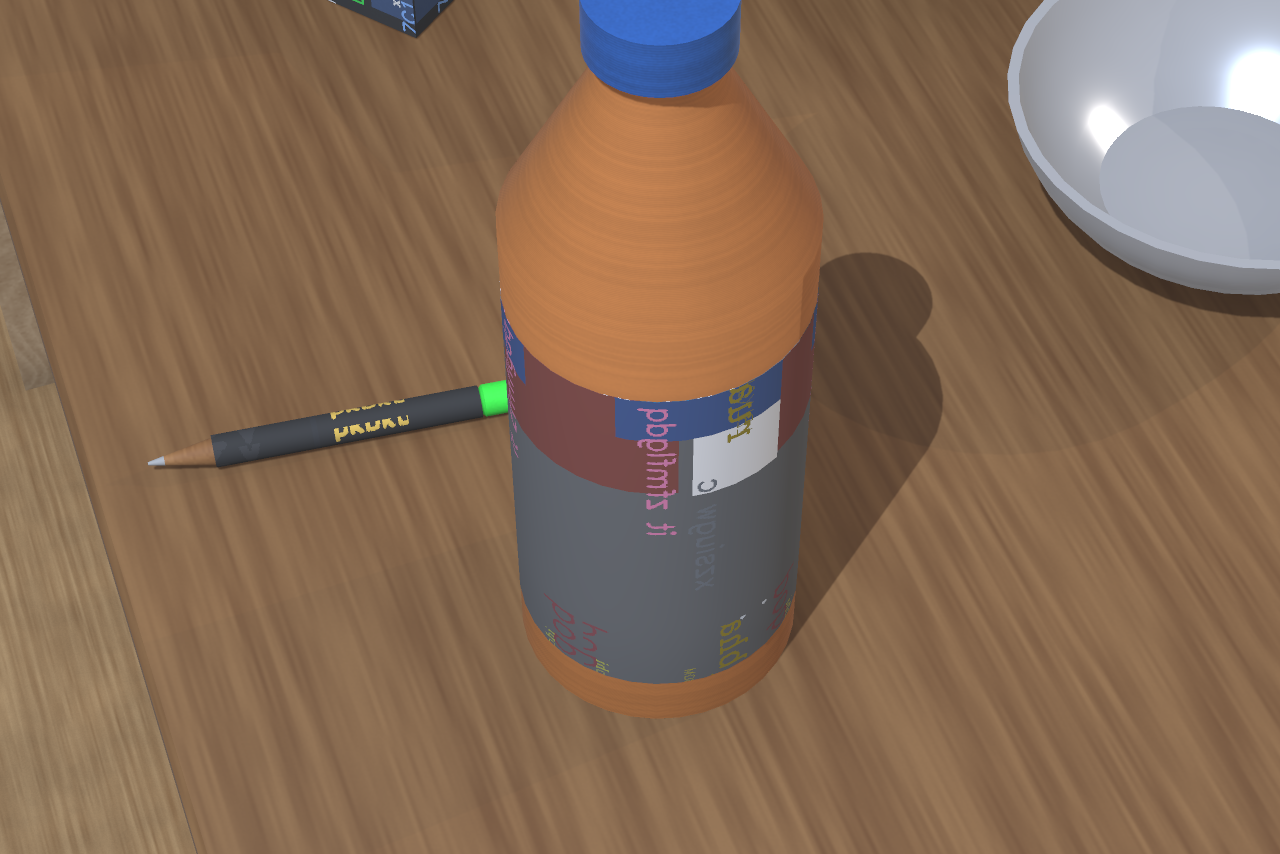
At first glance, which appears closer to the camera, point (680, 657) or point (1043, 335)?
point (680, 657)

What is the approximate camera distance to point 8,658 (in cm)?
142.6

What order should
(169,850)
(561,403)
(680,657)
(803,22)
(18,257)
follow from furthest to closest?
(169,850) → (803,22) → (18,257) → (680,657) → (561,403)

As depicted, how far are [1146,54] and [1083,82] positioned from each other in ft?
0.075

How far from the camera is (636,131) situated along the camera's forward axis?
0.483 m

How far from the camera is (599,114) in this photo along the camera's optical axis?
0.486m

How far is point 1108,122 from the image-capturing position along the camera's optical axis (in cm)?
72.0

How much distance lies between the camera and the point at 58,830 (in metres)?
1.358

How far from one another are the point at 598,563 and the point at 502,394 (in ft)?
0.350

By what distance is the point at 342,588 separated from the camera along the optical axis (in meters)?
0.629

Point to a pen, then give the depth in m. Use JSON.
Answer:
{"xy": [343, 427], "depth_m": 0.652}

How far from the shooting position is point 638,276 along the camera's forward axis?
494 mm

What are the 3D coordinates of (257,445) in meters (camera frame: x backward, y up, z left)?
(-0.648, -0.005, 0.096)

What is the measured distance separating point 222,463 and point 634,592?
13.6cm

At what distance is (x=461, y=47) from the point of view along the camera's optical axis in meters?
0.750

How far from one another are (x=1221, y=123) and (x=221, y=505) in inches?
11.76

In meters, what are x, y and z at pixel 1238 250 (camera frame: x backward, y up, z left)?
(-0.693, 0.048, -0.161)

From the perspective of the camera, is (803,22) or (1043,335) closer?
(1043,335)
